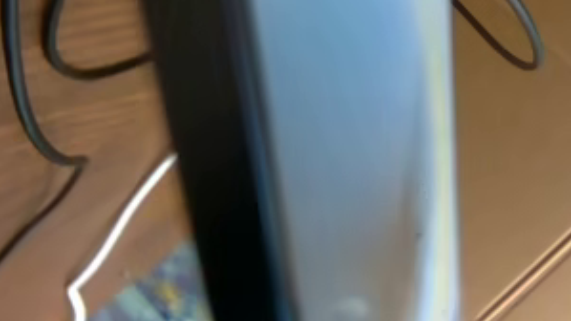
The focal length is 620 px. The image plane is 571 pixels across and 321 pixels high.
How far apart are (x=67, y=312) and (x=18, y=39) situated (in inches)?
19.73

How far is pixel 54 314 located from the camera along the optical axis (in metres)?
0.641

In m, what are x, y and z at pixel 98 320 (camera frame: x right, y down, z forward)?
(-0.329, 0.286, 1.181)

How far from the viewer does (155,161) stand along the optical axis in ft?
1.768

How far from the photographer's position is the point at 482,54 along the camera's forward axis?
81.7 cm

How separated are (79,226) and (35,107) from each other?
20.6 centimetres

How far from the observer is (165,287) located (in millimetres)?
1116

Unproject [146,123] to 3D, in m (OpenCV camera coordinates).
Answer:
(-0.094, -0.026, 0.448)

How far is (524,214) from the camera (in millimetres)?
860

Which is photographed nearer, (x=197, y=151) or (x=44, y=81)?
(x=197, y=151)

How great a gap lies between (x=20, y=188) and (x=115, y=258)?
343 mm

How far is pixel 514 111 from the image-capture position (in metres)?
0.823

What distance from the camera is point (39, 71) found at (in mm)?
286

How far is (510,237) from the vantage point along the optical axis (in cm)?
87.7

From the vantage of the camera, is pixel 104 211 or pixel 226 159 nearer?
pixel 226 159

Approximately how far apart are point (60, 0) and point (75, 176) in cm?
18.3

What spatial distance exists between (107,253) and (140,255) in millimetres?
179

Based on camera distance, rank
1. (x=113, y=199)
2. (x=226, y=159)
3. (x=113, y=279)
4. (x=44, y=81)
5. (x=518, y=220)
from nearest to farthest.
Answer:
(x=226, y=159) < (x=44, y=81) < (x=113, y=199) < (x=113, y=279) < (x=518, y=220)

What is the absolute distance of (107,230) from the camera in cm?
57.2

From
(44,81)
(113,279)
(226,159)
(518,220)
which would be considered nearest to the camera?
(226,159)

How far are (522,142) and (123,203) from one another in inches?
21.52

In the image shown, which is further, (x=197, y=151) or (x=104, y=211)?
(x=104, y=211)

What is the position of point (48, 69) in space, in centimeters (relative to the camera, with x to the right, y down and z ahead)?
(-10.2, -4.0, 29.0)
